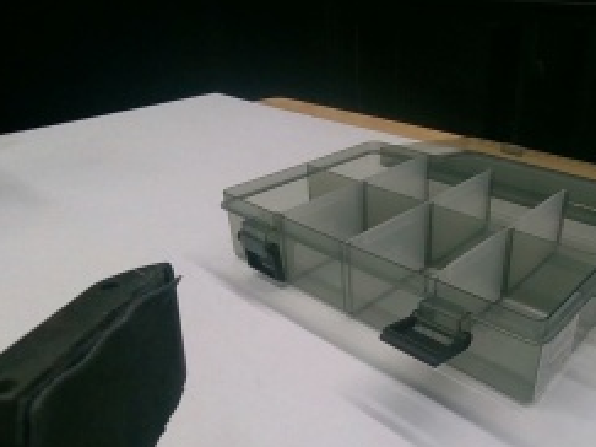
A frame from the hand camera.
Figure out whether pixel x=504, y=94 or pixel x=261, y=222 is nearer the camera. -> Pixel x=261, y=222
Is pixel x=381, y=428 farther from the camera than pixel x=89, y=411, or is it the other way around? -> Pixel x=381, y=428
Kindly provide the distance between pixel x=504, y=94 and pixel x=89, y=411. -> About 162.1 cm
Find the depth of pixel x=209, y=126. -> About 60.1 cm
